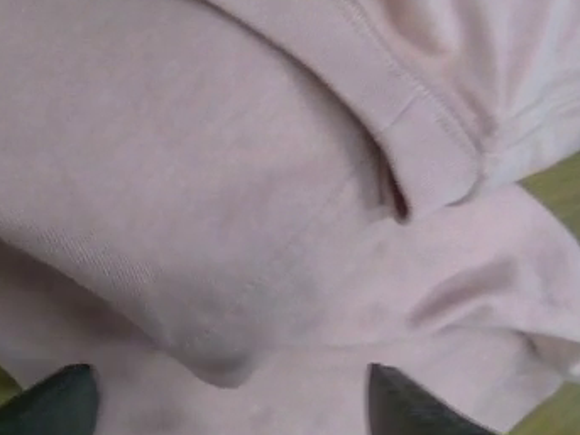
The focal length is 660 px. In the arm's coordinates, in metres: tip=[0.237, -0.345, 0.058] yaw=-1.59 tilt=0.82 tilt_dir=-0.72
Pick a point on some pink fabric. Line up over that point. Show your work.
Pink fabric: at (218, 143)
Where the gripper would land: (193, 355)
Offset right in the picture ~ 0.007 m
Offset up in the picture ~ 0.051 m
Picture right, in the arm's axes = (cos(yaw), sin(yaw)) = (cos(-1.59), sin(-1.59)) = (-0.019, -1.000)
Picture up, in the arm's axes = (-sin(yaw), cos(yaw)) = (1.000, -0.019)
Move = offset right * picture right + offset up * picture up = 0.007 * (-0.019, -1.000) + 0.051 * (1.000, -0.019) = (0.051, -0.008) m
New position = tip + move = (0.237, -0.345) + (0.051, -0.008) = (0.288, -0.353) m
Length of the move = sqrt(0.051**2 + (-0.008)**2) = 0.052 m
Lined up before moving (within 0.02 m)? 0.052 >= 0.02, so no
